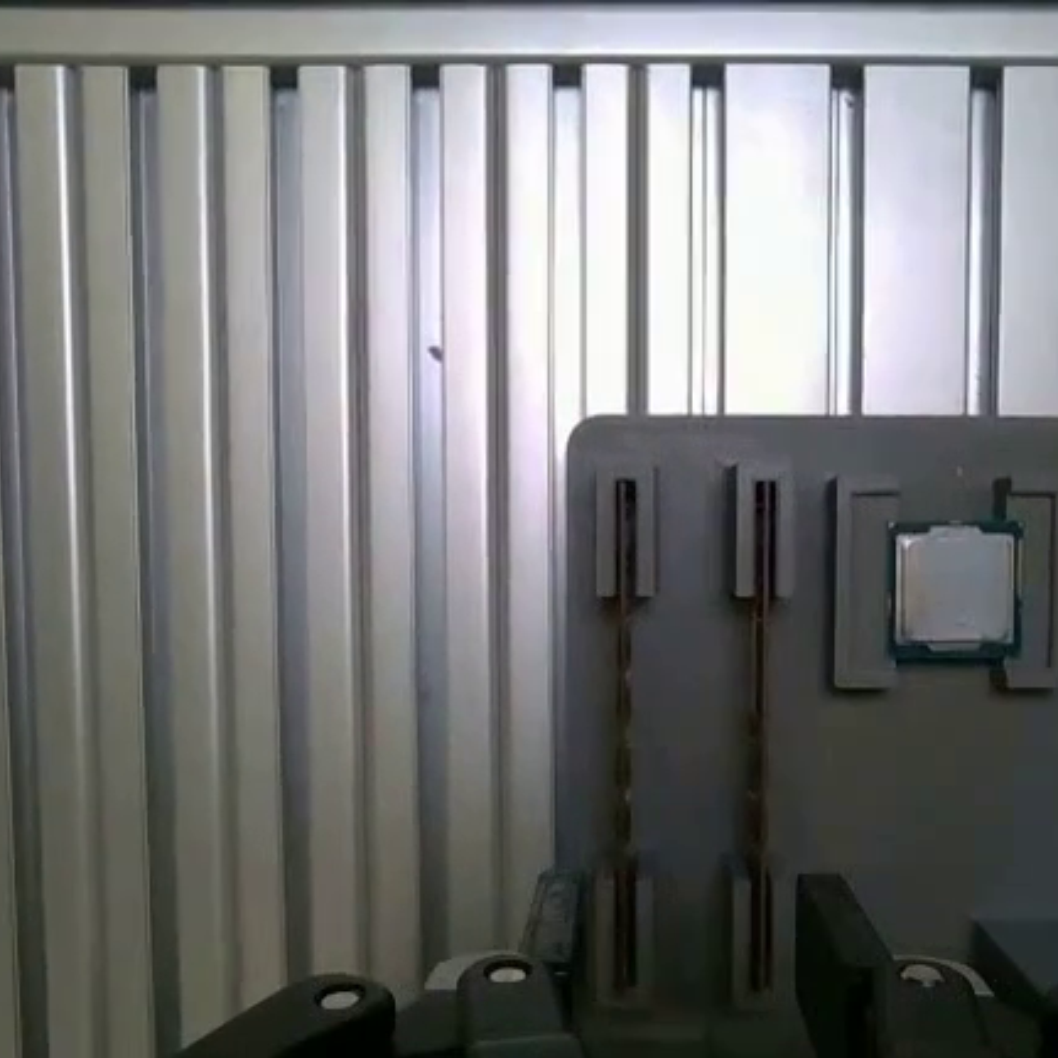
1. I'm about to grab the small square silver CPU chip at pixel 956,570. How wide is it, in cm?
Best guess: 3.4 centimeters.
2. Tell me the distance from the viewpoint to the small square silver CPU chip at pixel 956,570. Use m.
Its depth is about 0.258 meters.
